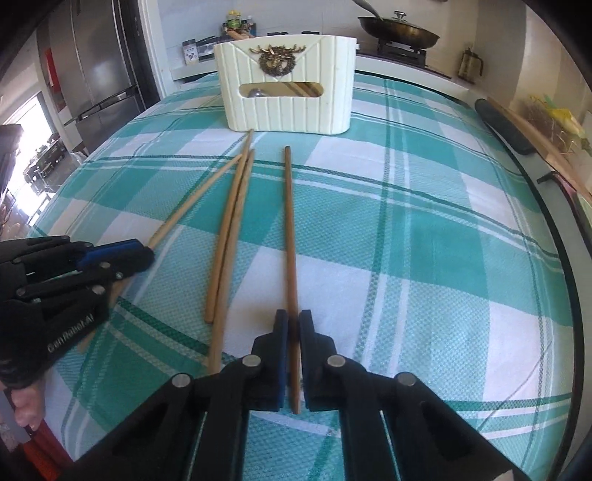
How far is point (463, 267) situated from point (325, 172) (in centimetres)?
14.8

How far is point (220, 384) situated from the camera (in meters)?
0.062

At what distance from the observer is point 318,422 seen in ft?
0.313

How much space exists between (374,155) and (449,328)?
0.189 metres

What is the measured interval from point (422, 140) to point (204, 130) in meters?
0.312

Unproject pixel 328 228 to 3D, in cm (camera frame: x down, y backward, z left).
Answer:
(-2.0, -16.5, -2.7)

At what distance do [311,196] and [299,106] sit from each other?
0.412ft

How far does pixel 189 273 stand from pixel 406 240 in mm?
160

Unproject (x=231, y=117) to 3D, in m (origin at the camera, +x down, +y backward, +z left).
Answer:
(-0.177, -0.244, 0.078)

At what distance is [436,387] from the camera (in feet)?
0.321

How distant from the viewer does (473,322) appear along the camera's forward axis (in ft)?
0.382

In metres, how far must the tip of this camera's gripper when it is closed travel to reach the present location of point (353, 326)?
0.035

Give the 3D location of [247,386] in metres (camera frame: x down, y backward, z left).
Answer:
(0.043, -0.065, 0.015)

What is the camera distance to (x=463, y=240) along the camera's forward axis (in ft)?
0.506

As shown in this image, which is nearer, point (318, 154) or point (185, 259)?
point (185, 259)

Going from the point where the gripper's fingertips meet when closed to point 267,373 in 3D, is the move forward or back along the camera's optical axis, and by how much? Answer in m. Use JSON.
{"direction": "back", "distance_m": 0.056}

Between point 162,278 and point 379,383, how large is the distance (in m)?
0.151

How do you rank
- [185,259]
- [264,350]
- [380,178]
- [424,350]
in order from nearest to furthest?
[264,350]
[424,350]
[185,259]
[380,178]

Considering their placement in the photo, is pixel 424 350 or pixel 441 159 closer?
pixel 424 350

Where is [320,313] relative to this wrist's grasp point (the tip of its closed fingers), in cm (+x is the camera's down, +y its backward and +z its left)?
(-0.3, -0.2, -1.6)

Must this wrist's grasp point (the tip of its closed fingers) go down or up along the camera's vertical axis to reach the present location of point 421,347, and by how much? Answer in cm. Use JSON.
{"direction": "down", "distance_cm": 1.9}

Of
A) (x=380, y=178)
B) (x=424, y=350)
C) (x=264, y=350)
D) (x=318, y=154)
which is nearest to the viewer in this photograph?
(x=264, y=350)

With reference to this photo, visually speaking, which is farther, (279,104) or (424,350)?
(279,104)

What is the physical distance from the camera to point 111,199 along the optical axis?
0.208 metres

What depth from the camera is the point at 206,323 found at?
12.8cm

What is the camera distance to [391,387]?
6.4 centimetres

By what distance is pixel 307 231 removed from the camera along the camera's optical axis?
0.165 m
